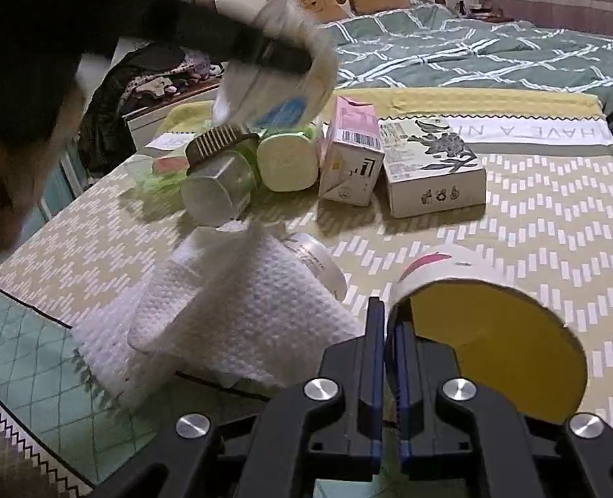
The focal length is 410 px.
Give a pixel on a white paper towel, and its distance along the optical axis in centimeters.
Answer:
[232,306], 18.6 centimeters

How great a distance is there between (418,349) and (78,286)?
30.4 centimetres

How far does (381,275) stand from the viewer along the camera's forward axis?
247 mm

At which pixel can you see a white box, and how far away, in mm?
(433, 167), 279 mm

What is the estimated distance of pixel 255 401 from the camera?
191 mm

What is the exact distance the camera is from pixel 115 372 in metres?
0.209

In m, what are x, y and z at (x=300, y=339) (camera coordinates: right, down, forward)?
(-0.003, 0.039, 0.172)

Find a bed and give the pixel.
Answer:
(508, 48)

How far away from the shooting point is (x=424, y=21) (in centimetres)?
221.9

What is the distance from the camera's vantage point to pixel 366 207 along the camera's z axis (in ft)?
1.017

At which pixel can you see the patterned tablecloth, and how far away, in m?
(575, 227), 0.236 m

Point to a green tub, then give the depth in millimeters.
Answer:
(288, 158), 322 millimeters

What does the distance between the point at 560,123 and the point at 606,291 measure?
0.243m

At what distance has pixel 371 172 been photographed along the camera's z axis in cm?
29.3

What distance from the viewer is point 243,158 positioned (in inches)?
13.01

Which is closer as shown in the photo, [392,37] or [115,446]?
[115,446]

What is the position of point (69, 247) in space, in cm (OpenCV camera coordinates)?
(-24.5, 0.4, 36.5)

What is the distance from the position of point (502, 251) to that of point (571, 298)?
58 millimetres

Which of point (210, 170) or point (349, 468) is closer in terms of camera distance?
point (349, 468)

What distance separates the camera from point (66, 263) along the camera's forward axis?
0.341m

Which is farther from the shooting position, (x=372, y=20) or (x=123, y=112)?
(x=372, y=20)

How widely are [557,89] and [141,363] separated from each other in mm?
1147

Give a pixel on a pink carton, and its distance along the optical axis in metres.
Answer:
[353,155], 0.287 metres
